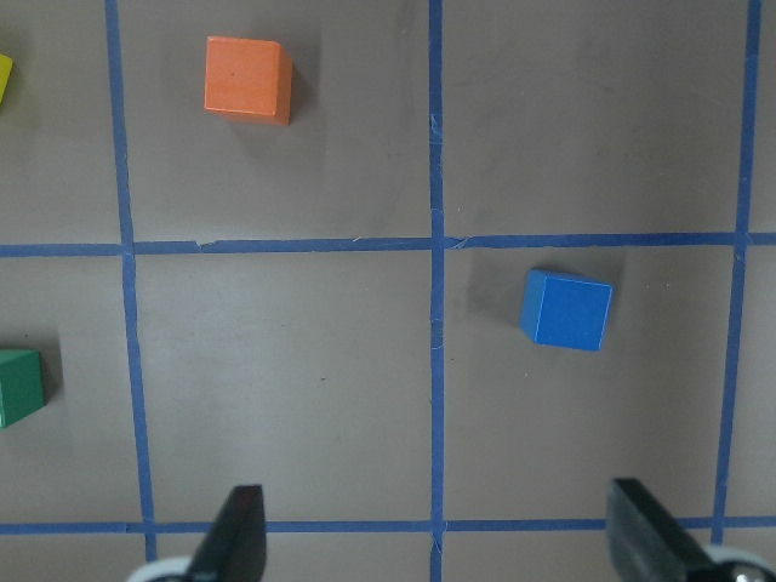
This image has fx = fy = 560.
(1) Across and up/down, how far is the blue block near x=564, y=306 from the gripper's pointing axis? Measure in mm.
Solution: 109 millimetres right / 21 millimetres up
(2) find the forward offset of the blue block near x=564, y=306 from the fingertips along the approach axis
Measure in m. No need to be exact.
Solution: 0.24 metres
